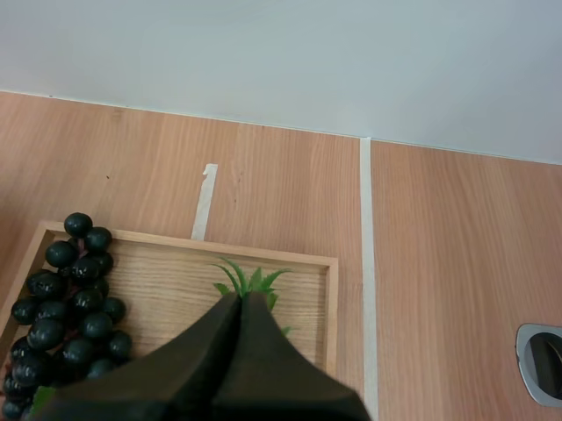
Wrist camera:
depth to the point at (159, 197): 13.2 in
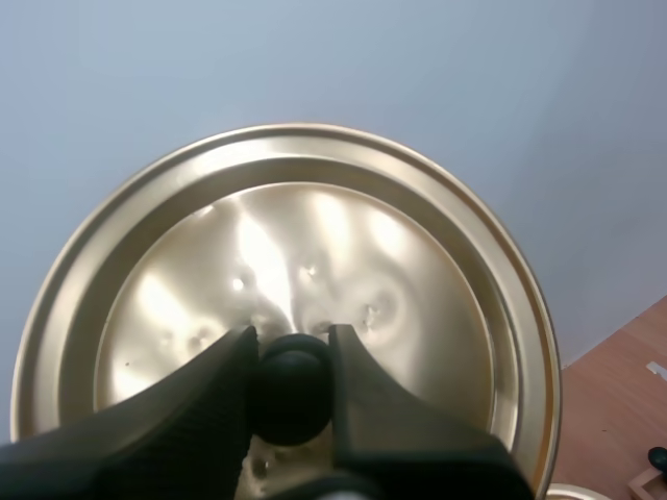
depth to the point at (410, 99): 13.9 in
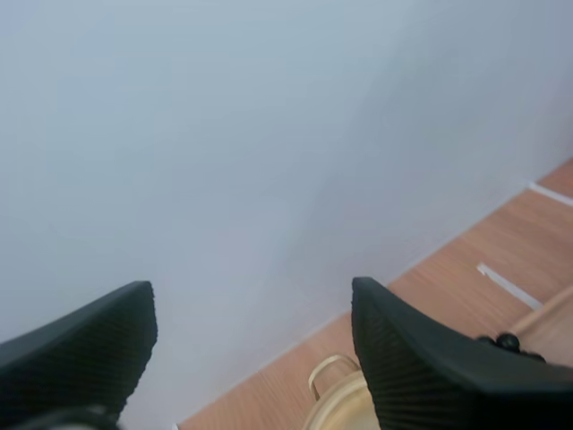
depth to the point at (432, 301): 17.7 in
